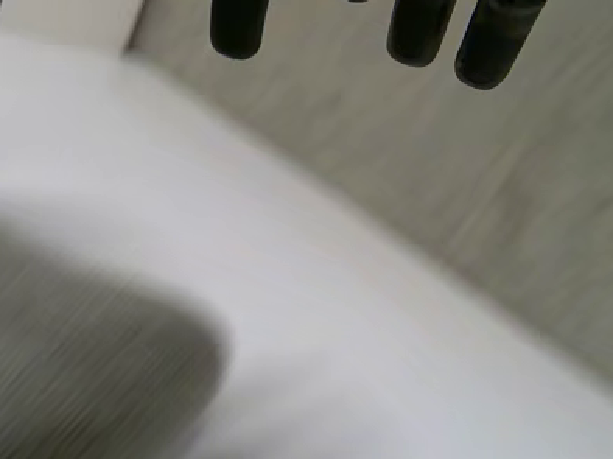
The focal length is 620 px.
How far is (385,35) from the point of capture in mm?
705

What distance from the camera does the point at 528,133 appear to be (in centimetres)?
63.7

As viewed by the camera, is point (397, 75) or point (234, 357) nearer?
point (234, 357)

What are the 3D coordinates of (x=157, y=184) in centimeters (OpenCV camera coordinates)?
(-14.0, -4.3, 56.7)

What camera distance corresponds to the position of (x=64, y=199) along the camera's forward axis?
0.469 metres

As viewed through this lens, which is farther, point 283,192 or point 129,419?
point 283,192

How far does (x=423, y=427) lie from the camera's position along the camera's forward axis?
1.435 ft

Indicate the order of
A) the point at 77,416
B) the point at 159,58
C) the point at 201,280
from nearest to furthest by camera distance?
1. the point at 77,416
2. the point at 201,280
3. the point at 159,58

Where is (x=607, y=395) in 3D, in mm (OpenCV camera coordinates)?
(276, 153, 602)

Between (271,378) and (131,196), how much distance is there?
0.216 meters

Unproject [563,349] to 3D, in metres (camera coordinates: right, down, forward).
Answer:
(0.250, 0.117, 0.633)

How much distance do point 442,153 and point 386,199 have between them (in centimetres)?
8.2

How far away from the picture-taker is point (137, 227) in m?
0.485

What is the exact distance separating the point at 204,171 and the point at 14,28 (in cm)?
34.6

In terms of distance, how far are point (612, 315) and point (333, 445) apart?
35.7 cm

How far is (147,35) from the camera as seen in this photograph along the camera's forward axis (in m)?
0.897

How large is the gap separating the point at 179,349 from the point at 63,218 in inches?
5.74

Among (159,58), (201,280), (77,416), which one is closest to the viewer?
(77,416)

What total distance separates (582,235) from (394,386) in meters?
0.276

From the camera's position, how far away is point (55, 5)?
2.533ft

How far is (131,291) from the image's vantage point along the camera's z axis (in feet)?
1.355

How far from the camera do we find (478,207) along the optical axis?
66.6 cm

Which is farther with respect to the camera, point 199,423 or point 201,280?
point 201,280
